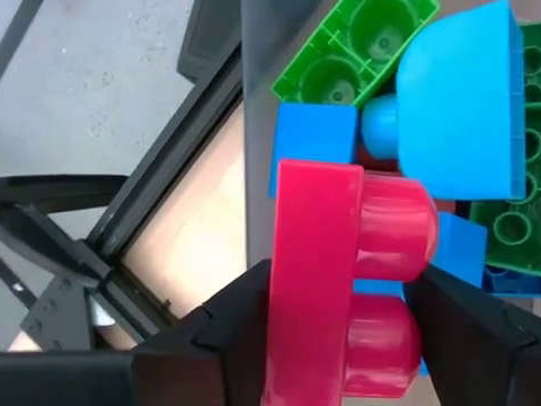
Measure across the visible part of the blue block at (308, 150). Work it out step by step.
True size ≈ 3.1 cm
Edge pixels: (274, 147), (353, 155)
Size in pixels = √((353 - 274)² + (155 - 147)²) = 79 px
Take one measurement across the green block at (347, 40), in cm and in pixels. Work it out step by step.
True size ≈ 3.3 cm
Edge pixels: (323, 21), (390, 74)
Size in pixels = √((390 - 323)² + (74 - 21)²) = 85 px
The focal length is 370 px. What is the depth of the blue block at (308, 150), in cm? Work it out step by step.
Depth = focal length · true size / size in pixels = 370 · 3.1 / 79 = 14.5 cm
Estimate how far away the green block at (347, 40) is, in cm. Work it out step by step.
Depth = focal length · true size / size in pixels = 370 · 3.3 / 85 = 14.4 cm
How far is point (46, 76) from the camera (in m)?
1.263
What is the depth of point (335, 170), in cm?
7.6
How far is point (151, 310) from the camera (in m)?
0.235
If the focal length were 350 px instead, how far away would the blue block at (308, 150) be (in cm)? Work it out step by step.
Depth = focal length · true size / size in pixels = 350 · 3.1 / 79 = 13.7 cm
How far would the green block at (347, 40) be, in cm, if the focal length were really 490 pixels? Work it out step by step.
Depth = focal length · true size / size in pixels = 490 · 3.3 / 85 = 19.0 cm
